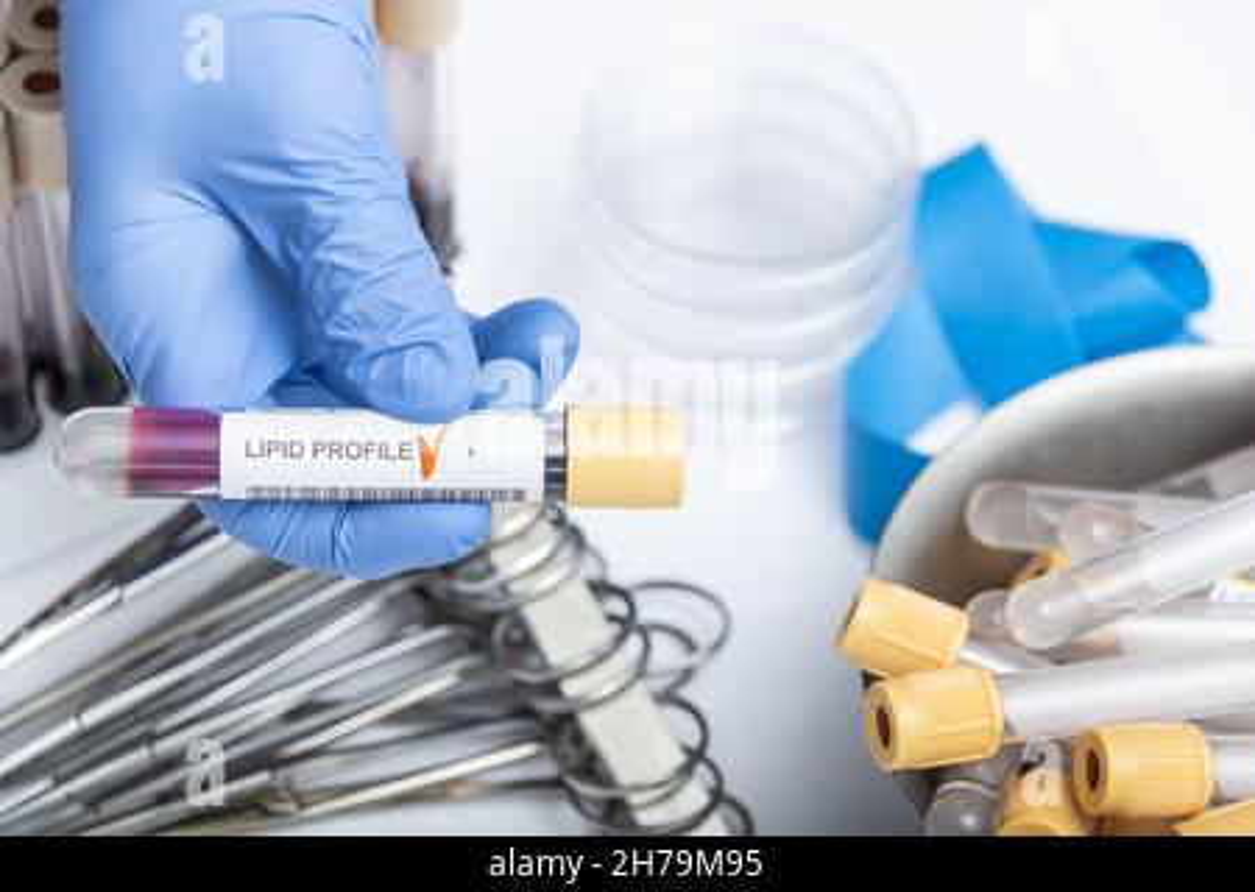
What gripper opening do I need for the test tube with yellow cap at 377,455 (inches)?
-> 0.5 inches
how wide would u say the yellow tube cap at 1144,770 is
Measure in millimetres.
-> 14 millimetres
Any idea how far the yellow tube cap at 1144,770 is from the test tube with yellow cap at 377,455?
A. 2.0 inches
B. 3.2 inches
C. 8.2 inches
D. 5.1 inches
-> D
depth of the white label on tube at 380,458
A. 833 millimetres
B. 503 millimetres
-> B
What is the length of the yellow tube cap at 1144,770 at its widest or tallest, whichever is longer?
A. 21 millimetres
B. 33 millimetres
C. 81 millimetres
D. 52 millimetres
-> A
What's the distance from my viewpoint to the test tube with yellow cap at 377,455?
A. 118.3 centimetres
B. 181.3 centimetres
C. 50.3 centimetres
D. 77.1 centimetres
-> C
